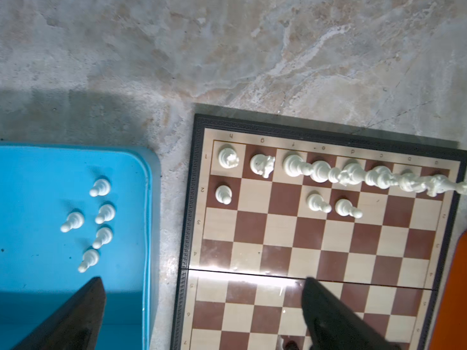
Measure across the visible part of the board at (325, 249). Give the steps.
Actual size ≈ 28.7 cm
Edges: (183, 231), (443, 265)
Apparent size = √((443 − 183)² + (265 − 231)²) = 262 px
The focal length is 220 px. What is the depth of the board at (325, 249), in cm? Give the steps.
Distance from the camera = focal length × actual size / apparent size = 220 × 28.7 / 262 = 24.1 cm
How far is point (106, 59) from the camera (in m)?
0.208
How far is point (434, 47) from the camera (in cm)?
22.2
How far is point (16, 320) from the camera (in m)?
0.231
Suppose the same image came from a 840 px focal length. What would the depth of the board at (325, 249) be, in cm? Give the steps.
Distance from the camera = focal length × actual size / apparent size = 840 × 28.7 / 262 = 92.0 cm
